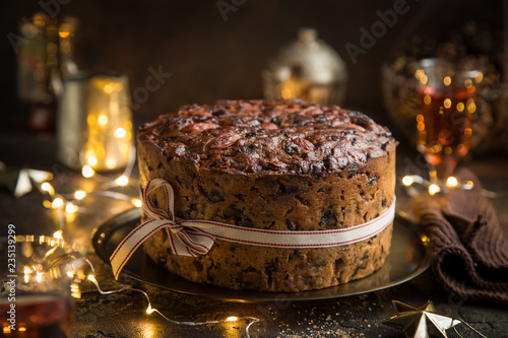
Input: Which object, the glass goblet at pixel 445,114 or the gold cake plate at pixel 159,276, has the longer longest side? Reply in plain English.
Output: The gold cake plate, in real size.
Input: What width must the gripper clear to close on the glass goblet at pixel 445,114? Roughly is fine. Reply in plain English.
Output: Something like 2 inches.
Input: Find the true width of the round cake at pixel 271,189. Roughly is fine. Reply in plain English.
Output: Roughly 8 inches.
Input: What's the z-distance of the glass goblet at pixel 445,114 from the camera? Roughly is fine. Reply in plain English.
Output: I'd say 39 inches.
